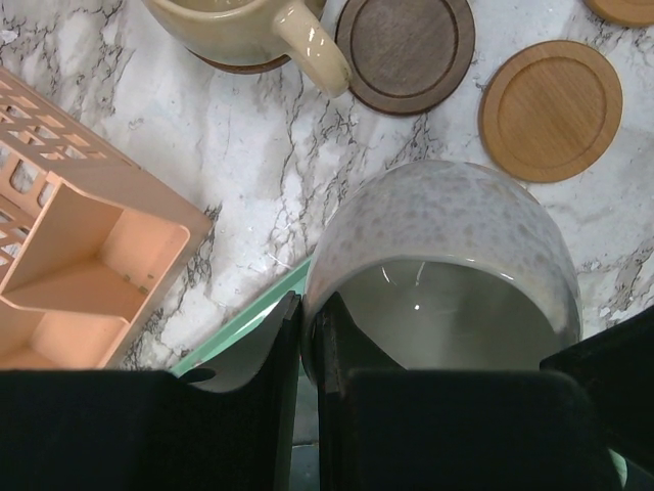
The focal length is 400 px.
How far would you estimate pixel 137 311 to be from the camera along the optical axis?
29.2cm

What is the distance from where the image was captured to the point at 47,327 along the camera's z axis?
30.0 cm

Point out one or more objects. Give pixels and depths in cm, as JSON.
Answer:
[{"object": "dark coaster", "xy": [408, 52], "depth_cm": 25.8}, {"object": "cream cup", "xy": [246, 25], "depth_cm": 18.4}]

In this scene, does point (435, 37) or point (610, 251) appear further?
point (610, 251)

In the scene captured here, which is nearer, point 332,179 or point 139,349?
point 332,179

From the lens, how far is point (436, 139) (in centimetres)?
27.6

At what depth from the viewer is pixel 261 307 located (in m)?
0.303

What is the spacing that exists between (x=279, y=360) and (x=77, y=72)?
299 mm

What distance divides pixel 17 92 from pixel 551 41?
35.2 centimetres

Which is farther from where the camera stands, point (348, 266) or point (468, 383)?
point (348, 266)

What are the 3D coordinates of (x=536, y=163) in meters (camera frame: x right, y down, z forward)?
(0.140, -0.059, 0.269)

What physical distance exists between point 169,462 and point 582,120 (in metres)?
0.309

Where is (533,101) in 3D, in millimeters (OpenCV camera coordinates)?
(133, -98, 261)

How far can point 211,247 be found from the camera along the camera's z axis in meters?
0.304

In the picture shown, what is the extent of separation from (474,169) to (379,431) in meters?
0.117

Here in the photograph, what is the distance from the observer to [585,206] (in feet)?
0.918

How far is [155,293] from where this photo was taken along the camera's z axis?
0.279 meters

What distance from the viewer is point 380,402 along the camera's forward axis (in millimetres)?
32
